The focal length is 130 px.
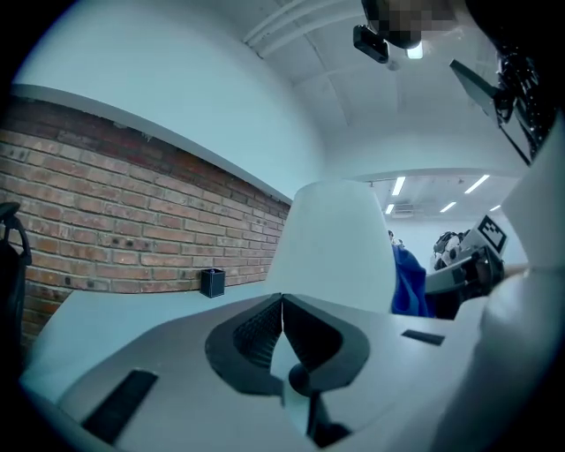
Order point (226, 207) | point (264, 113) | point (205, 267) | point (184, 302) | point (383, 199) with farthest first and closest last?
point (383, 199)
point (264, 113)
point (226, 207)
point (205, 267)
point (184, 302)

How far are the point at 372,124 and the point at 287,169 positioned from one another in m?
1.98

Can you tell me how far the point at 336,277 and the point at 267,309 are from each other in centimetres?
8.3

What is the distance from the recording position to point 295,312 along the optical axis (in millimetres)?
90

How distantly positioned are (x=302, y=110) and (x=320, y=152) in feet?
2.23

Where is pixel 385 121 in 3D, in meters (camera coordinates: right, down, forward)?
(1.698, -1.732, 1.492)

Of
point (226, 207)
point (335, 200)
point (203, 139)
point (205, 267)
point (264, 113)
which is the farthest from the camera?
point (264, 113)

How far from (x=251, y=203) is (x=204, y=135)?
1.687ft

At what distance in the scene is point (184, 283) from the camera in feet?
1.75

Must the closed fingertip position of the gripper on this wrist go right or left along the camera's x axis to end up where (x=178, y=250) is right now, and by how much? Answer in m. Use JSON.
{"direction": "left", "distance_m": 0.486}

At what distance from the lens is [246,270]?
860mm

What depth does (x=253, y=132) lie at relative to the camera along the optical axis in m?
0.75

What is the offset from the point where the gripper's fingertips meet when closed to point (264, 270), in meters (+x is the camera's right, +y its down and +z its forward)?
(-0.139, 0.284, 0.891)

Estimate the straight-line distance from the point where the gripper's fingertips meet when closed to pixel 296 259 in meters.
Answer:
0.05

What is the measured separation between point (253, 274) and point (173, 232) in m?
0.58

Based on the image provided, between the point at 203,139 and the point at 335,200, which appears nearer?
the point at 335,200

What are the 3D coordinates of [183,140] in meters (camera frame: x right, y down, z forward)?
(-0.428, -0.378, 0.442)

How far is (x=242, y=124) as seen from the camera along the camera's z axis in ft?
2.21

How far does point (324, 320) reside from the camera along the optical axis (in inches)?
2.61

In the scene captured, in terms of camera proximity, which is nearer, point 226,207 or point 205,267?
point 205,267

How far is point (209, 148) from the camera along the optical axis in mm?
523

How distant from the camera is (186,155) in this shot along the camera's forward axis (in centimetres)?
54.7

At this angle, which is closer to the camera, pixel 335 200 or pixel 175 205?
pixel 335 200

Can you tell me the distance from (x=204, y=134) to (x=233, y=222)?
1.661ft

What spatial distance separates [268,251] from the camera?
1.05 metres

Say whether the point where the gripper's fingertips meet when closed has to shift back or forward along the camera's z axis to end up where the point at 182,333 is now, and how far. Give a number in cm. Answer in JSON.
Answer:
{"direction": "back", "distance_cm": 6.4}

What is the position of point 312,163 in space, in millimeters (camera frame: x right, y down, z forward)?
(383, -792, 1545)
